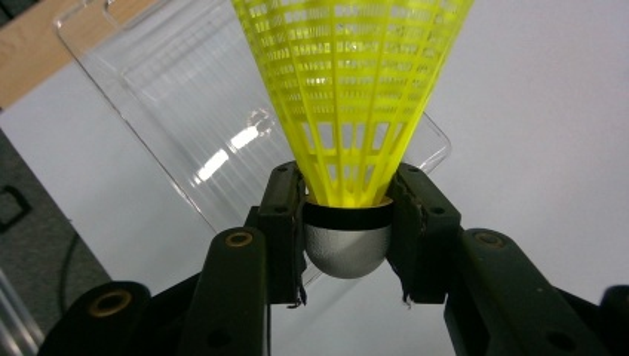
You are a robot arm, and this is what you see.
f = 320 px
As the crow flies, the yellow skirt at pixel (349, 89) to the silver cap at pixel (347, 248) is 1.7 inches.
Looking at the silver cap at pixel (347, 248) and the bin at pixel (193, 126), what sits nearer the lens is the silver cap.
The depth at the yellow skirt at pixel (349, 89) is 3.0 inches.
The vector from the bin at pixel (193, 126) to pixel (499, 163) has a length of 10.9 inches.
From the lens, pixel (107, 205) is about 11.0 inches away.
Seen from the camera, pixel (141, 25) lies at a depth of 11.9 inches.
